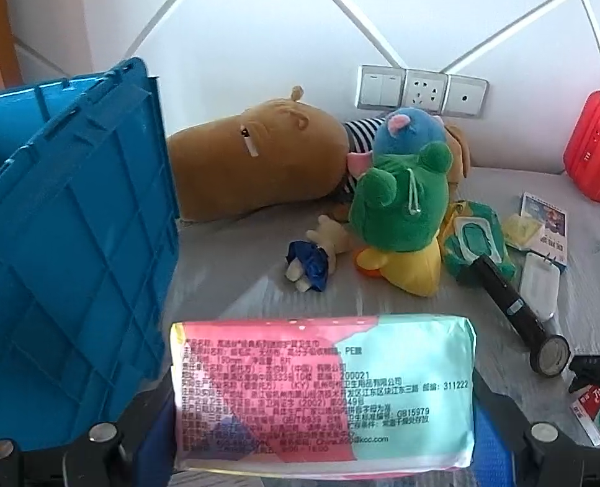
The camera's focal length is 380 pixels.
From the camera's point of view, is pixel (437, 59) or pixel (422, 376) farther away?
In this photo, of pixel (422, 376) and pixel (437, 59), the more distant one is pixel (437, 59).

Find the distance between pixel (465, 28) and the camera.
Looking through the camera, pixel (465, 28) is about 57 cm away.

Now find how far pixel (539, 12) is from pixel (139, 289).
Straight-line distance, pixel (139, 289) to pixel (539, 12): 79 cm.

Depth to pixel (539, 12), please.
Pixel (539, 12) appears at a camera distance of 52 cm.

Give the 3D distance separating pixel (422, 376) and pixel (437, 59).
The distance of pixel (422, 376) from pixel (437, 59) is about 68 cm.

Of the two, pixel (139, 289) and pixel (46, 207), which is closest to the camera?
For pixel (139, 289) versus pixel (46, 207), closer to the camera is pixel (46, 207).

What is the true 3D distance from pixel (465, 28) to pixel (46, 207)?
The real-world distance between pixel (465, 28) and pixel (46, 207) is approximately 69 cm.

